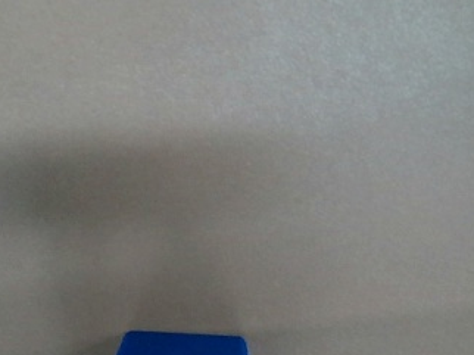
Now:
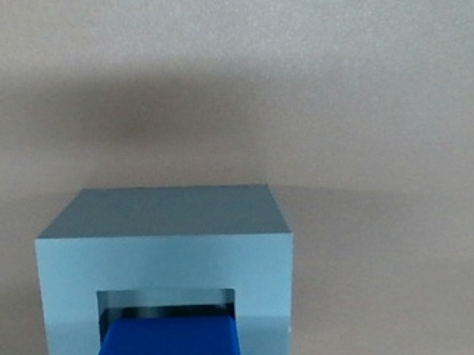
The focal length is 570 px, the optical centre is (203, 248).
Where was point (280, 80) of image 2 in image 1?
out of view
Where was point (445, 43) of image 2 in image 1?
out of view
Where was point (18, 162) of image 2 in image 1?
out of view
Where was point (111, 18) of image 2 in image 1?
out of view
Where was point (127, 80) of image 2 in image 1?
out of view
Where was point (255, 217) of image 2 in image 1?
out of view
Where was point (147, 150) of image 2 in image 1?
out of view
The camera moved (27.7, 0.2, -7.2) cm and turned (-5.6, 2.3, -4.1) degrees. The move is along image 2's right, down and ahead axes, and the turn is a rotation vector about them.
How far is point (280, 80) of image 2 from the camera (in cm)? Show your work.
Match in image 1: out of view, so can't triangulate
Estimated depth ≈ 25.6 cm
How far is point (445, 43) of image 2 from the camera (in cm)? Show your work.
Match in image 1: out of view, so can't triangulate
Estimated depth ≈ 25.2 cm
